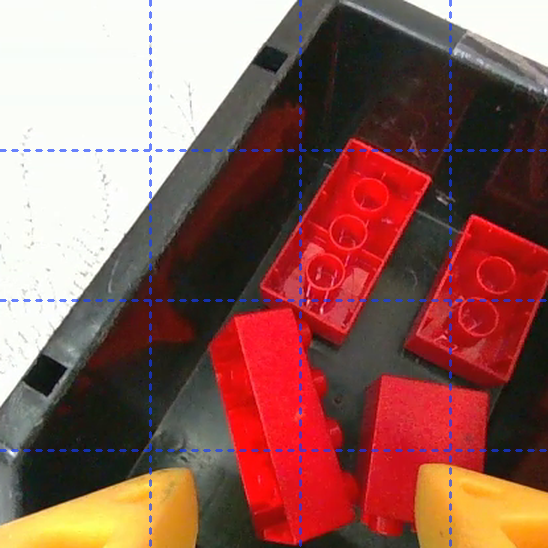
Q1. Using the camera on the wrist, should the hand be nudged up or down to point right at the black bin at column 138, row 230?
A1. up

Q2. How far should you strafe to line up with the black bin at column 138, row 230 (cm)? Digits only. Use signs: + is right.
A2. -3.6

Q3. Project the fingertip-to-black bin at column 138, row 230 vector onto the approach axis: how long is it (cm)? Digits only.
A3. 3.9

